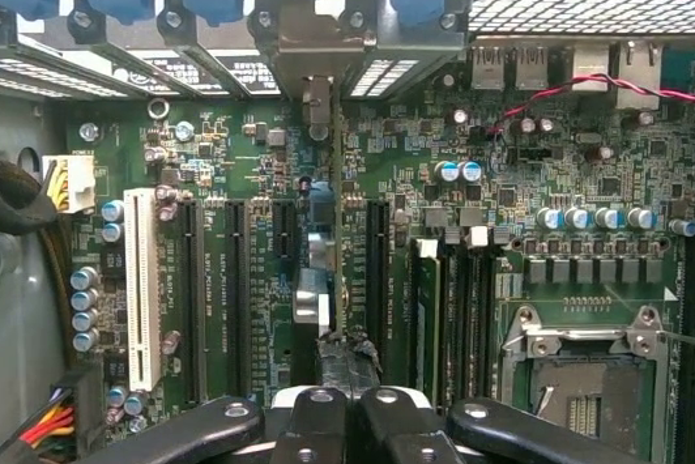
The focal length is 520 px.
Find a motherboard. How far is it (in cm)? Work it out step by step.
Location: (499, 254)
Edge pixels: (73, 244), (685, 270)
Apparent size = √((685 - 73)² + (270 - 244)²) = 613 px
Physical size ≈ 27.4 cm
Distance from the camera = focal length · physical size / apparent size = 520 · 27.4 / 613 = 23.2 cm
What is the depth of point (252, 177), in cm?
22.5
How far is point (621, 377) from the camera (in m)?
0.232
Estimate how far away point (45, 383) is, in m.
0.218
